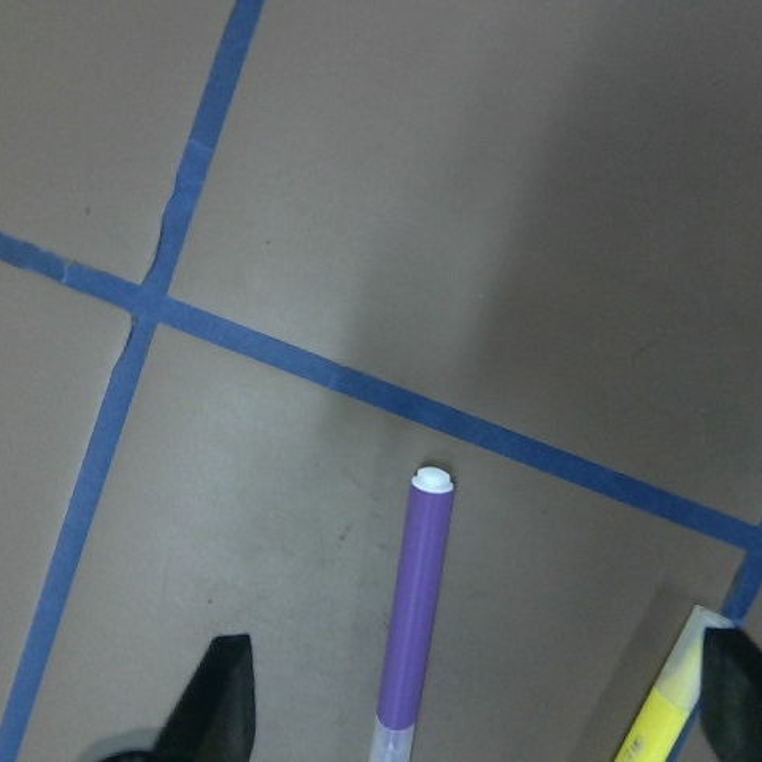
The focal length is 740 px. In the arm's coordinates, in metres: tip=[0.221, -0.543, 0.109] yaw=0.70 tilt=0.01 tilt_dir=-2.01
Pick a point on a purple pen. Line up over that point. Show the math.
Purple pen: pixel (431, 499)
Going straight down, the gripper lands at: (455, 509)
Offset right in the image ≈ -0.009 m
Offset up in the image ≈ 0.005 m
Image right, in the arm's axes = (cos(yaw), sin(yaw)) = (cos(0.70), sin(0.70)) = (0.765, 0.644)
Image up, in the arm's axes = (-sin(yaw), cos(yaw)) = (-0.644, 0.765)
Move = offset right × image right + offset up × image up = -0.009 × (0.765, 0.644) + 0.005 × (-0.644, 0.765) = (-0.010, -0.002) m
New position = tip + move = (0.221, -0.543) + (-0.010, -0.002) = (0.211, -0.545) m
Distance to move = √((-0.010)² + (-0.002)²) = 0.010 m
Lined up before the move (within 0.02 m)? 0.010 < 0.02, so yes
